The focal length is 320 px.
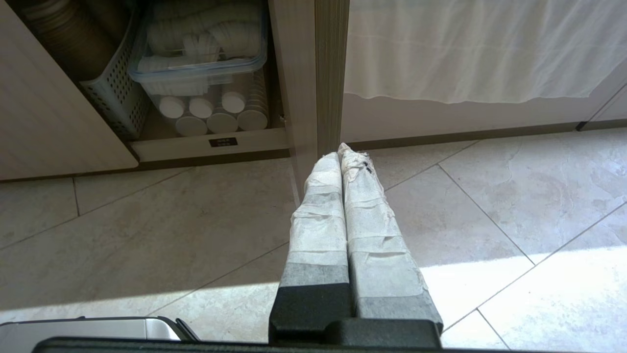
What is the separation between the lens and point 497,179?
85.9 centimetres

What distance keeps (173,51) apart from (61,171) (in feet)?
1.466

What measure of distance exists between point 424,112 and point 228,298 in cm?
65.1

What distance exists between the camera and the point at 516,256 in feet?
2.438

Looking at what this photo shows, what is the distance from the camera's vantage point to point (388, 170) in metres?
0.881

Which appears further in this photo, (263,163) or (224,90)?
(263,163)

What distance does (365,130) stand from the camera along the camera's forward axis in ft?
2.768

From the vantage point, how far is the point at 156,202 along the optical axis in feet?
2.761

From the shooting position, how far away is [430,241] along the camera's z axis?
766mm

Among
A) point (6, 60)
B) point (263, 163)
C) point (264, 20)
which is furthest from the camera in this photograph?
point (263, 163)

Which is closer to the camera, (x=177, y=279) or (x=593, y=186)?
(x=177, y=279)

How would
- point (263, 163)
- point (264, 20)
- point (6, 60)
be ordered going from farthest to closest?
point (263, 163), point (264, 20), point (6, 60)

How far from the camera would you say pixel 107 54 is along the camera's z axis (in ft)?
2.409

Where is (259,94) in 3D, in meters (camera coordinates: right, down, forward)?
(-0.137, -0.207, 0.767)

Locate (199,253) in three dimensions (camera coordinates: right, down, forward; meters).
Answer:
(-0.283, 0.180, 0.759)

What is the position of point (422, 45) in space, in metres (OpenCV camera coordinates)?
(0.215, -0.270, 0.631)

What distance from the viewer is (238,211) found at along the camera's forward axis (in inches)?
32.40

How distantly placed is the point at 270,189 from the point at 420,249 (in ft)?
1.357

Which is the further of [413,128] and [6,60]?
[413,128]

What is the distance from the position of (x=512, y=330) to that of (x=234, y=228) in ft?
2.171

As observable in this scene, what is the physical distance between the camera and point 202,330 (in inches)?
26.10

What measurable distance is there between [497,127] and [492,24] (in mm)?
365

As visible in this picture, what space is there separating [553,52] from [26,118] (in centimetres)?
114.5
